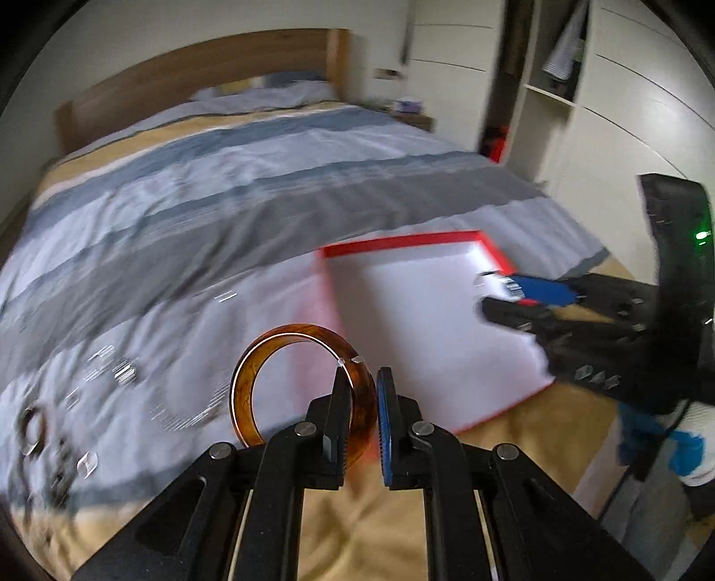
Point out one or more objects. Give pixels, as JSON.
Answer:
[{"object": "amber bangle", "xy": [286, 385]}]

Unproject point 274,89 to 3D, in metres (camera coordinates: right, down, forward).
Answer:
(-0.452, -1.094, 1.025)

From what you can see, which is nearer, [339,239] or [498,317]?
[498,317]

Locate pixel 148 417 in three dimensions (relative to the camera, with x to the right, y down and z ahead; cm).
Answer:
(-19.3, 10.1, 17.5)

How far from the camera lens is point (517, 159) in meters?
1.262

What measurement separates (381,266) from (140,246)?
37.8 cm

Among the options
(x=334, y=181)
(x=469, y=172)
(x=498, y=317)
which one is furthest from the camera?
(x=469, y=172)

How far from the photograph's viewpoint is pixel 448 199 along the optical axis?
17.36 inches

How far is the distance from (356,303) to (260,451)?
217 millimetres

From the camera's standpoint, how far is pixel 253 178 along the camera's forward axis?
470 mm

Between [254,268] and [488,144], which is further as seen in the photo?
[488,144]

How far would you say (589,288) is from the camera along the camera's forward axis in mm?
141

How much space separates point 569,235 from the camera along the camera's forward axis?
41.2 centimetres

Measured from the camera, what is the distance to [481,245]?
0.322m

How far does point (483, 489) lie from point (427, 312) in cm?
22.9

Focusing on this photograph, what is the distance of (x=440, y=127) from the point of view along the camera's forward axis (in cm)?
145.9

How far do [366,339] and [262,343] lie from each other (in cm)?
13.4

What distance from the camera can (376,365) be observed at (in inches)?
9.30
